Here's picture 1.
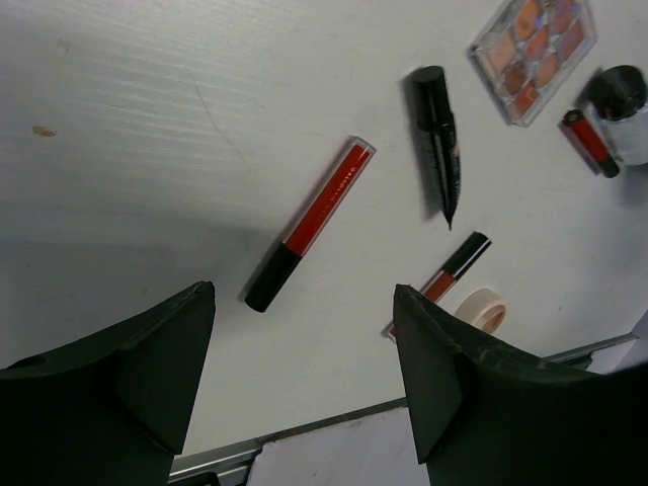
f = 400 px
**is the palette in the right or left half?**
right

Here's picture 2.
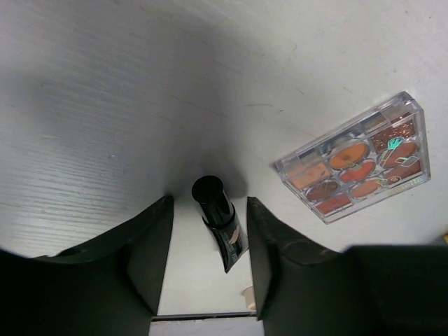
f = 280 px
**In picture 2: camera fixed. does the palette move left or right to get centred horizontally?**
left

